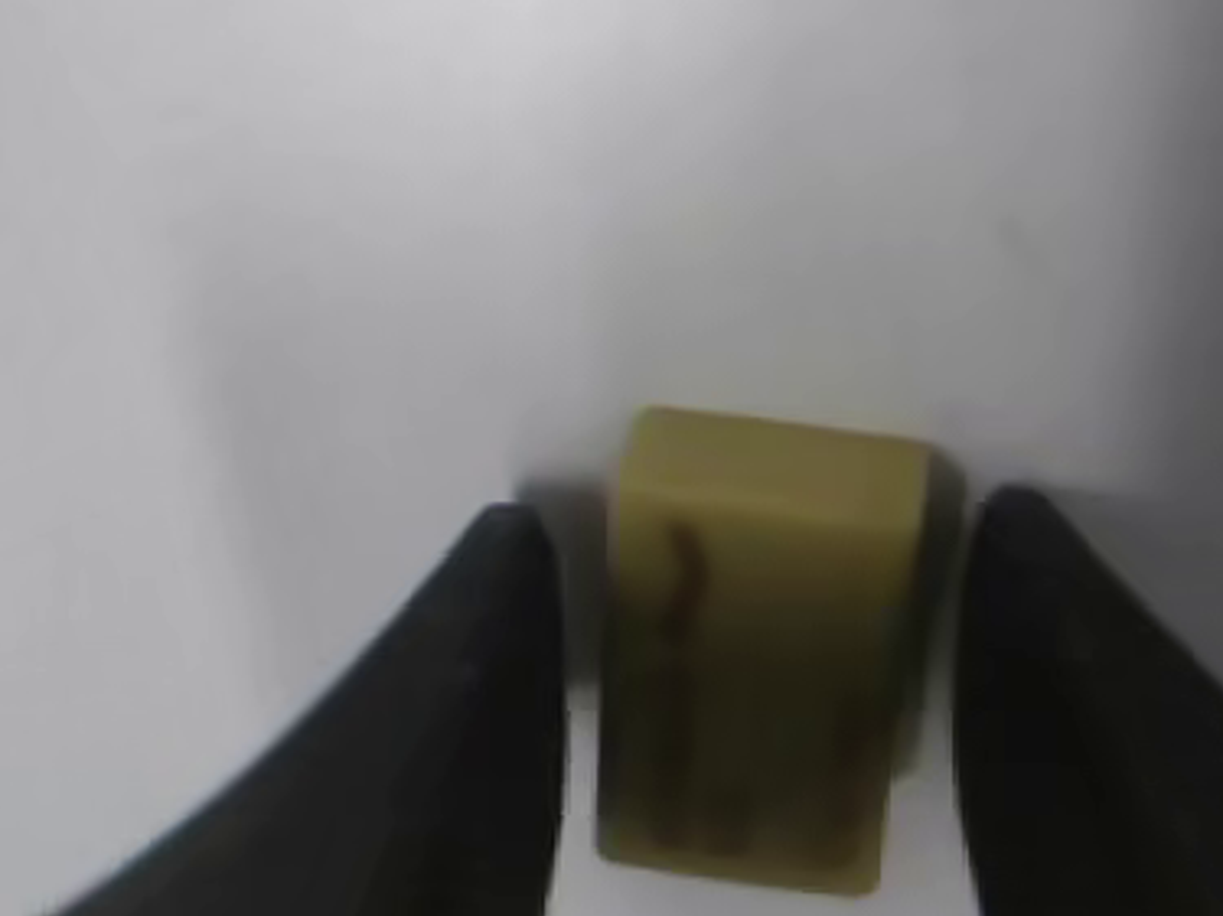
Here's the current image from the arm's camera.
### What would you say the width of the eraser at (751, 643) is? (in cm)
2.0

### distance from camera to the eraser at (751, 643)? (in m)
0.105

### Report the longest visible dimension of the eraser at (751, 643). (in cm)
3.2

